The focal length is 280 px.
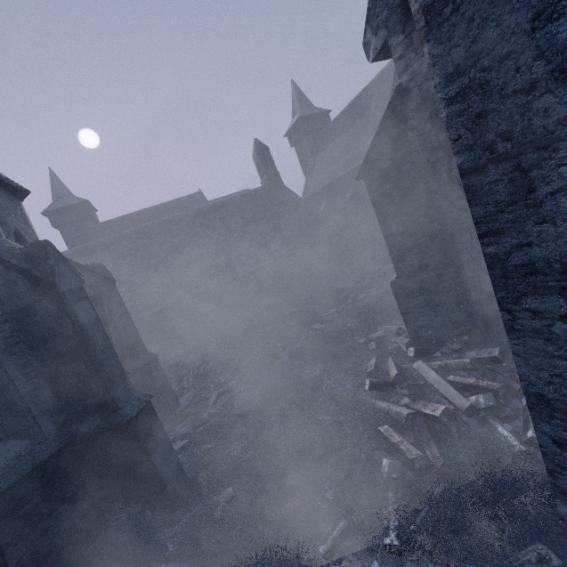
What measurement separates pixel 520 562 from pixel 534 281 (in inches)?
115

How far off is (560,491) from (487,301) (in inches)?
134

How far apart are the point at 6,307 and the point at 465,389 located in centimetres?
820

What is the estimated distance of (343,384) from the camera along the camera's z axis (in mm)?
7348

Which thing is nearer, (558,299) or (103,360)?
(558,299)

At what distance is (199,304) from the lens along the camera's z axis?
18.0m

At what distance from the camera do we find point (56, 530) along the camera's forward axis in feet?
14.4

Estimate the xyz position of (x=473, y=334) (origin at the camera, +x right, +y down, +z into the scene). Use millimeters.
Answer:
(4177, 1108, 6255)

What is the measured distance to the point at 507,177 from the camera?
233 centimetres

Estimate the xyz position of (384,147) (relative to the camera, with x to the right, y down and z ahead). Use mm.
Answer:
(2076, -2815, 5876)

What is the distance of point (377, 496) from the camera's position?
404cm

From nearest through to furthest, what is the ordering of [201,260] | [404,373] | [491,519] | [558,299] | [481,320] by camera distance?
[558,299] < [491,519] < [481,320] < [404,373] < [201,260]

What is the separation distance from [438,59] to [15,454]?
746 cm

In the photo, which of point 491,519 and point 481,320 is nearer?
point 491,519

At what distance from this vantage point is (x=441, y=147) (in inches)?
206

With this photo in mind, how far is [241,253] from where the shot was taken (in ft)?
66.3

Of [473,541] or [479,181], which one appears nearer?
[479,181]

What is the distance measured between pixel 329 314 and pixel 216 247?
11.2m

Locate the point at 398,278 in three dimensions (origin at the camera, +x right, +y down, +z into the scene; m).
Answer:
(2.66, -0.13, 6.60)

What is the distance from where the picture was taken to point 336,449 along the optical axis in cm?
529

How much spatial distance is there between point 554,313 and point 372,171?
458cm

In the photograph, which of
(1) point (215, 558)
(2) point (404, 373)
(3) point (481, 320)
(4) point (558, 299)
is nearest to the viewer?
(4) point (558, 299)

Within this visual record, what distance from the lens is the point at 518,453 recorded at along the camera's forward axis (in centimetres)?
402
